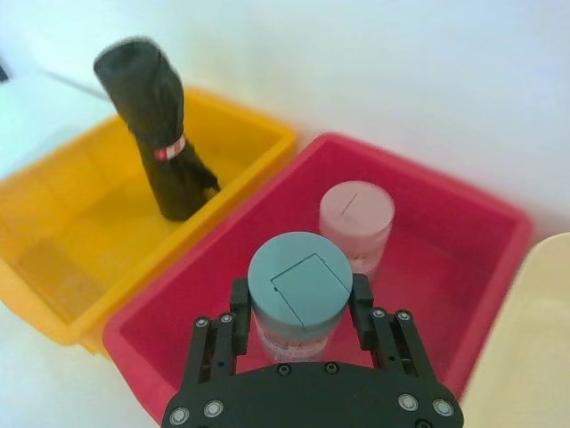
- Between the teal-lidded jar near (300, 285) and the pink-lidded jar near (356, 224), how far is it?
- 3in
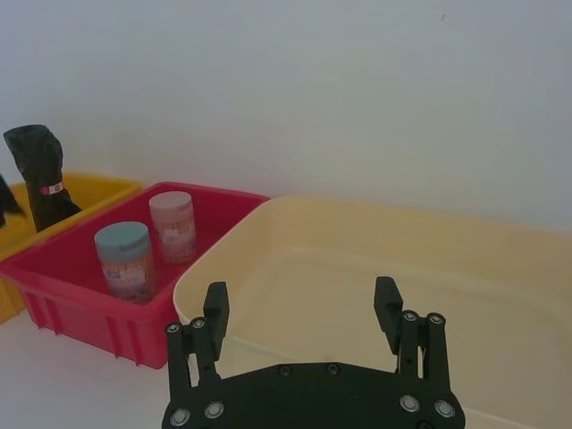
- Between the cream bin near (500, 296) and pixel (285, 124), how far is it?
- 12in
